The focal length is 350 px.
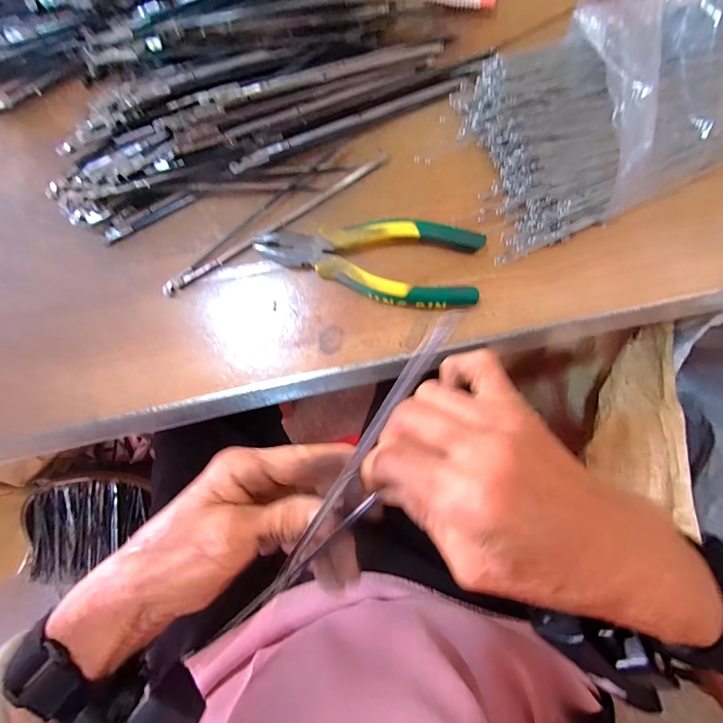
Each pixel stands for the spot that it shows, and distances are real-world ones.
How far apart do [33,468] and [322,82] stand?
882mm

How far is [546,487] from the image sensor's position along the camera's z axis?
14.5cm

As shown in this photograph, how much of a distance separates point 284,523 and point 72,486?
0.791 metres

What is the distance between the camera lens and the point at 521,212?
0.828 ft

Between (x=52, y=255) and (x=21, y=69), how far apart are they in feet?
0.440

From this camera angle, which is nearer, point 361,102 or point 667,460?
point 361,102

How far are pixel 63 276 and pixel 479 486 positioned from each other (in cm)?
31.4

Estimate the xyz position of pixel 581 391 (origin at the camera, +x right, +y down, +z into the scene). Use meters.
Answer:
(0.283, 0.039, 0.452)

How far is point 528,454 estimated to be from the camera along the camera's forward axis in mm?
152

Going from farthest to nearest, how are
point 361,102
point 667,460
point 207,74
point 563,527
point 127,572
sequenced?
point 667,460
point 361,102
point 207,74
point 127,572
point 563,527

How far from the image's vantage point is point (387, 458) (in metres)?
0.161

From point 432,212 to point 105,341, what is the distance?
263 mm

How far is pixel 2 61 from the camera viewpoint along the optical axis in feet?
0.829

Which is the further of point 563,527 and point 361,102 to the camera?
point 361,102

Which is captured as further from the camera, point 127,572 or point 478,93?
point 478,93

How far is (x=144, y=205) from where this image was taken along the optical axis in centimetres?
25.5

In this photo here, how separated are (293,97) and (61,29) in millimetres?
172

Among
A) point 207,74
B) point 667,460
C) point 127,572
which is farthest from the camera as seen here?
point 667,460

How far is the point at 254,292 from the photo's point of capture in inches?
10.26

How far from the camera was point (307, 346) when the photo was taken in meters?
0.264

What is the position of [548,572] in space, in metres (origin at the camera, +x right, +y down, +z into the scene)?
(0.076, 0.086, 0.143)

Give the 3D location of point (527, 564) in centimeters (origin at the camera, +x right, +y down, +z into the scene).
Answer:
(6.7, 8.2, 14.3)

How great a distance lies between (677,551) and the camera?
0.161m
